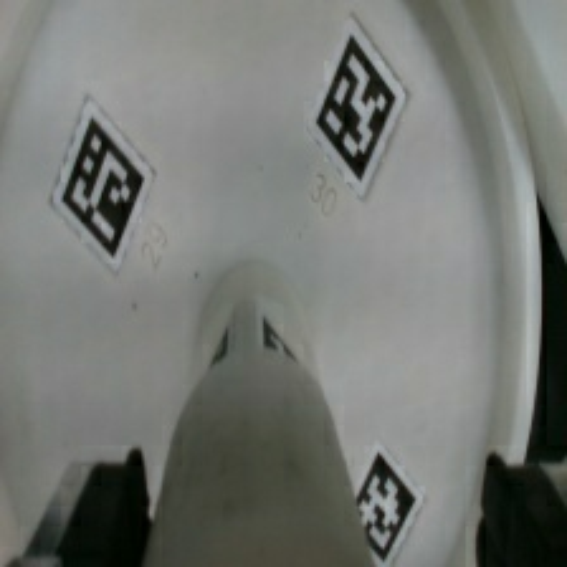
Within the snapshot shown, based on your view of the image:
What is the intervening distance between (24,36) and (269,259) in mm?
88

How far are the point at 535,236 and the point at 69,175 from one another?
16.0 centimetres

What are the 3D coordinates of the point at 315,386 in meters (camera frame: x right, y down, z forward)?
(0.006, 0.014, 0.090)

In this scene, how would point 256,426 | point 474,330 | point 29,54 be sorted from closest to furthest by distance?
point 256,426
point 29,54
point 474,330

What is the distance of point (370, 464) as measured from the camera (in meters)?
0.159

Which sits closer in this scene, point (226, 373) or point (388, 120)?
point (226, 373)

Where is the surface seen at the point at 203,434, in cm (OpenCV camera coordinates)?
(-1.5, 1.6, 7.2)

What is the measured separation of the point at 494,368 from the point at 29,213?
0.566 feet

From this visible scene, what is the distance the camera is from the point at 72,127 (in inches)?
5.32

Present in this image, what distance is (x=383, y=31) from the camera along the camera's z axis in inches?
5.41

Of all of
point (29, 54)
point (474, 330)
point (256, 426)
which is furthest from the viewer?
point (474, 330)

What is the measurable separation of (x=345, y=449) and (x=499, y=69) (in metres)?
0.093

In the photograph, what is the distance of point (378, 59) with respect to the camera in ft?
0.455

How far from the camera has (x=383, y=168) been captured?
0.144 m

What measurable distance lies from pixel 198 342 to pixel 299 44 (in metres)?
0.069

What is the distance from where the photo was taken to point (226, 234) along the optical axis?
14.3 cm

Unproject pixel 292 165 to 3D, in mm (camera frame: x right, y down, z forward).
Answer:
(2, -23, 141)

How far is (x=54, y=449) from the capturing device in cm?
14.9

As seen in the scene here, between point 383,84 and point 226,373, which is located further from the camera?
point 383,84

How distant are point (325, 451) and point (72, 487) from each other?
46 millimetres

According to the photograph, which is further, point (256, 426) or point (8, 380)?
point (8, 380)

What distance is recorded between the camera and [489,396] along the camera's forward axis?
0.514ft

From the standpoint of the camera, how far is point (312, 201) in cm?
14.4
